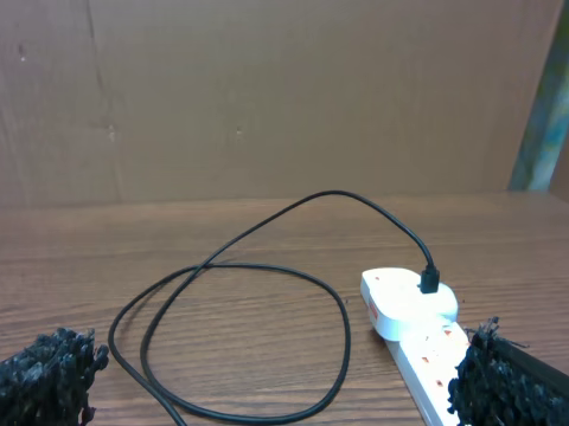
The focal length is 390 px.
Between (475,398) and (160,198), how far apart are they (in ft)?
1.94

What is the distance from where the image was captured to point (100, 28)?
51.4 centimetres

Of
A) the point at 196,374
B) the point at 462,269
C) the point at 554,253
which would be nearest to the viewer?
the point at 196,374

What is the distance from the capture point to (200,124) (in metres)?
0.58

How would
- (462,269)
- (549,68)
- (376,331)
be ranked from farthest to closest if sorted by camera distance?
1. (549,68)
2. (462,269)
3. (376,331)

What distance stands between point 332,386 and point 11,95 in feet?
1.87

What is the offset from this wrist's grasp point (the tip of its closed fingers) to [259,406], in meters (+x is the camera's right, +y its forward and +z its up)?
(-0.018, 0.195, -0.112)

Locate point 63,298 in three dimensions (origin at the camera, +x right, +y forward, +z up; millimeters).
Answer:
(-232, 399, -90)

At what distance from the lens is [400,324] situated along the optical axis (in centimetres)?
30.8

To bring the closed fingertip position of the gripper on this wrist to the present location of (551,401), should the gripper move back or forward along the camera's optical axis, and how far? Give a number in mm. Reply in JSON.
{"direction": "back", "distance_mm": 28}

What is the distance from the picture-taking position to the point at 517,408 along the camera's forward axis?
0.252 feet

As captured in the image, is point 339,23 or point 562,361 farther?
point 339,23

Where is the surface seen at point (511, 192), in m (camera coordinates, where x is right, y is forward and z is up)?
(0.398, 0.674, 0.037)

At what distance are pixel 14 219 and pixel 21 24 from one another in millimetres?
273

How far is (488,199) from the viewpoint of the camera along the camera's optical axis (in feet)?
2.12

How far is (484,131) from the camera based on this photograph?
0.63 m

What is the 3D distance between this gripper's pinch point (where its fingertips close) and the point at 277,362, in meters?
0.25

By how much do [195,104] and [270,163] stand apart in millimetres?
147

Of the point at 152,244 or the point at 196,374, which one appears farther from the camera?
the point at 152,244

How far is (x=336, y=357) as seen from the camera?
0.33m

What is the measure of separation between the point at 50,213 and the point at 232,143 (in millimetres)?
300

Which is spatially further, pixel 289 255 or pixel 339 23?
pixel 339 23

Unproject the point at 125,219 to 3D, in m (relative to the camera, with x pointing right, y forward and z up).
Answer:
(-0.236, 0.565, -0.010)

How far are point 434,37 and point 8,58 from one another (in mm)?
601

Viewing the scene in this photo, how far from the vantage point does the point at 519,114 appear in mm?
628

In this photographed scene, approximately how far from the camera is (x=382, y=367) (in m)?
0.32

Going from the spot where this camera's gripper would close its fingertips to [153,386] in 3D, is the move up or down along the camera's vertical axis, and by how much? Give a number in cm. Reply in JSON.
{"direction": "down", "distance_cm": 9.5}
